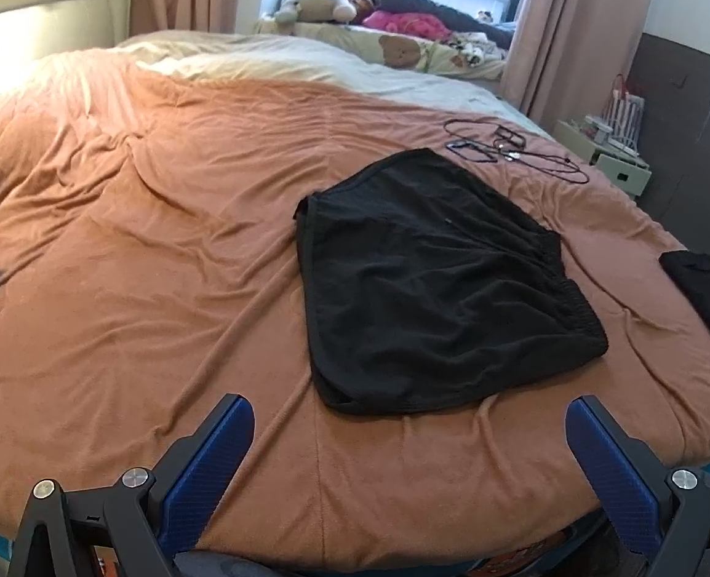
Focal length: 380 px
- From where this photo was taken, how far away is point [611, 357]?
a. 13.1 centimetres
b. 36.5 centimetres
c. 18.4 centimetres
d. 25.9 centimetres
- b
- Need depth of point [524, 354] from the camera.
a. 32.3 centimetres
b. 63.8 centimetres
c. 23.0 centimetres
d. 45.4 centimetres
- a
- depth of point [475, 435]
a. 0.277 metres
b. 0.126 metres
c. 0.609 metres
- a
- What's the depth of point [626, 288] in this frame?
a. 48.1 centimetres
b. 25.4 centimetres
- a
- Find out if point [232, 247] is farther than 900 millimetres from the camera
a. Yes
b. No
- b
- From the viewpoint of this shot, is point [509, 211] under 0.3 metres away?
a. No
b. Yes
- a
